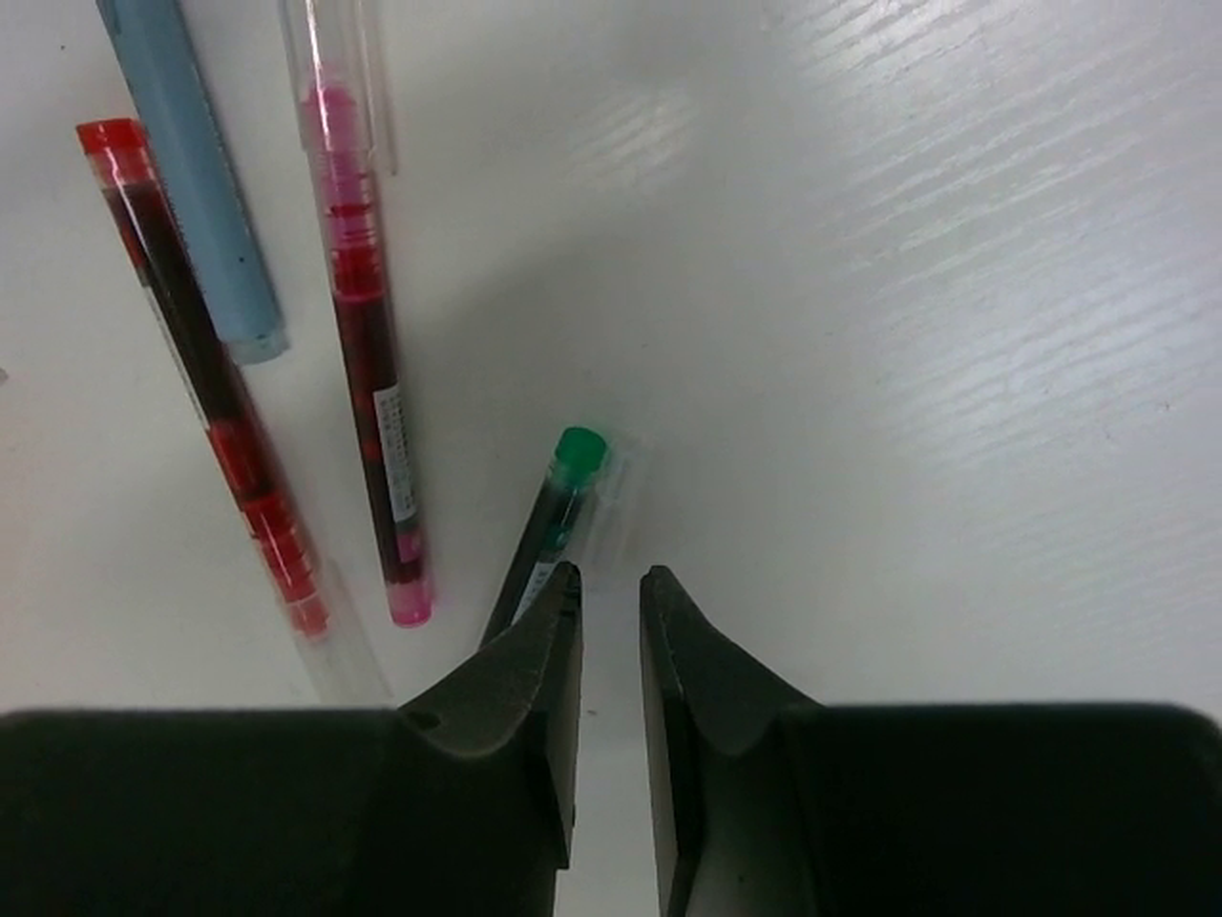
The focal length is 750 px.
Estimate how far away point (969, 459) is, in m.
0.145
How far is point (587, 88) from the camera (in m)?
0.124
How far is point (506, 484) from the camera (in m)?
0.160
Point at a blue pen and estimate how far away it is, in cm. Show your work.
Location: (149, 39)
Opposite edges: (167, 185), (228, 163)
Size in the image = √((228 - 167)² + (185 - 163)²) = 65 px
Real size ≈ 1.1 cm
Distance from the camera = focal length × real size / size in the image = 750 × 1.1 / 65 = 12.7 cm
